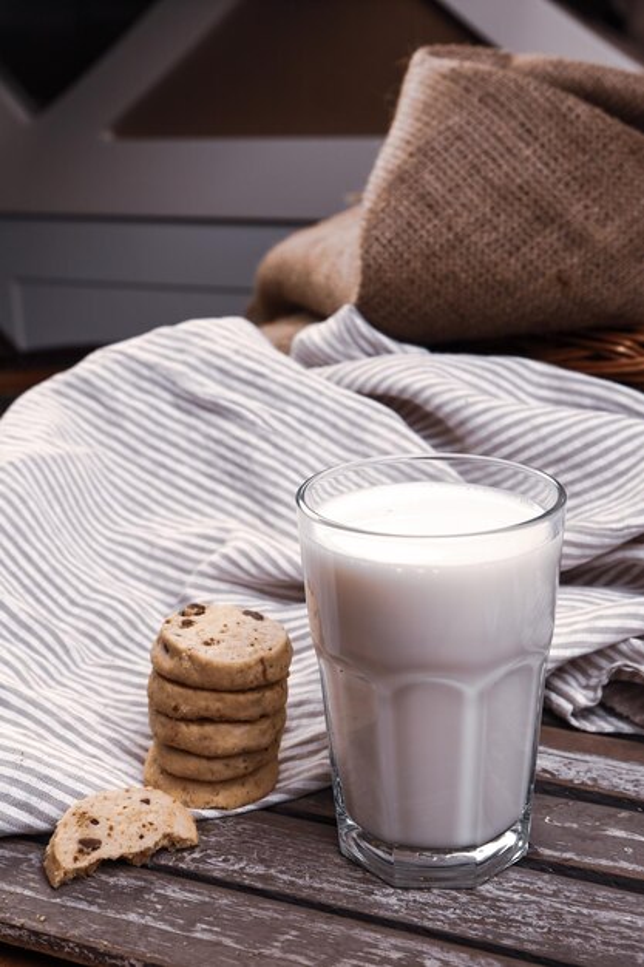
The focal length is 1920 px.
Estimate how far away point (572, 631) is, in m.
0.74
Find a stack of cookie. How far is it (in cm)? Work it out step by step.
Pixel: (216, 705)
Edge pixels: (206, 808), (226, 604)
Size in the image = √((226 − 206)² + (808 − 604)²) = 205 px
Real size ≈ 7.0 cm
Depth = focal length × real size / size in the image = 1920 × 7.0 / 205 = 65.6 cm
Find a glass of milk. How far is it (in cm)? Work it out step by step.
Pixel: (433, 657)
Edge pixels: (430, 459), (436, 885)
Size in the image = √((436 − 430)² + (885 − 459)²) = 426 px
Real size ≈ 14.0 cm
Depth = focal length × real size / size in the image = 1920 × 14.0 / 426 = 63.1 cm
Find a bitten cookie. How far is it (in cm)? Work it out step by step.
Pixel: (116, 831)
Edge pixels: (45, 851), (187, 811)
Size in the image = √((187 − 45)² + (851 − 811)²) = 148 px
Real size ≈ 4.9 cm
Depth = focal length × real size / size in the image = 1920 × 4.9 / 148 = 63.6 cm
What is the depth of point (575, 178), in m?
0.84
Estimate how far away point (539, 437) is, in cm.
81.7
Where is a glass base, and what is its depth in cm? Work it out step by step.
Pixel: (433, 859)
Edge pixels: (340, 851), (524, 855)
Size in the image = √((524 − 340)² + (855 − 851)²) = 184 px
Real size ≈ 6.1 cm
Depth = focal length × real size / size in the image = 1920 × 6.1 / 184 = 63.7 cm
